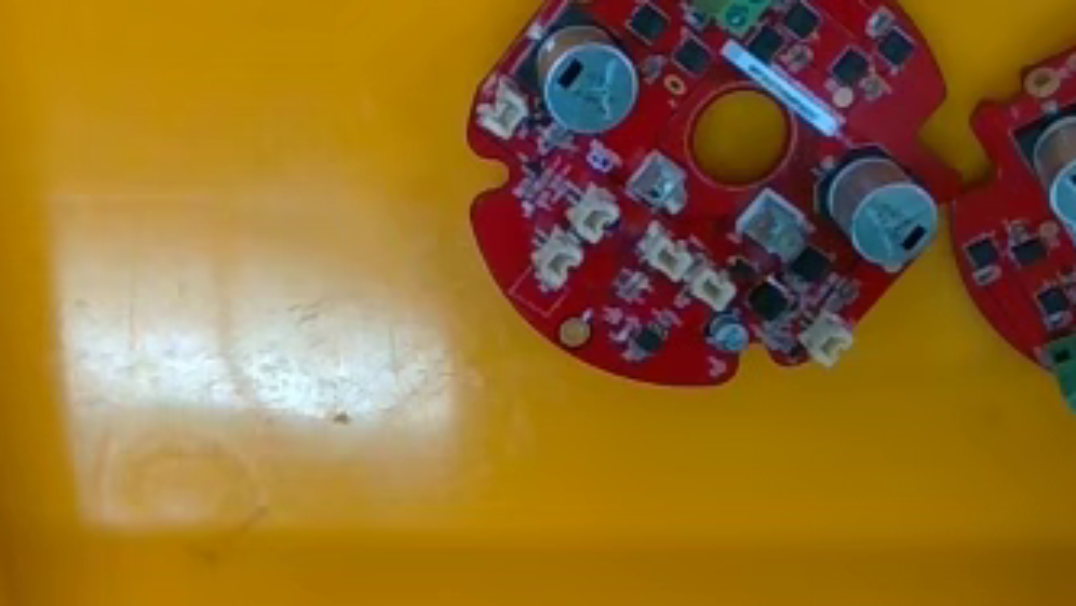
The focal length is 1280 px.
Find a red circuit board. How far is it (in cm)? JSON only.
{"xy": [831, 34], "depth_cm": 23.4}
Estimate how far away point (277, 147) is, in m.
0.255
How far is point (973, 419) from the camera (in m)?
0.280
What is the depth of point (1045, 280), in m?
0.257
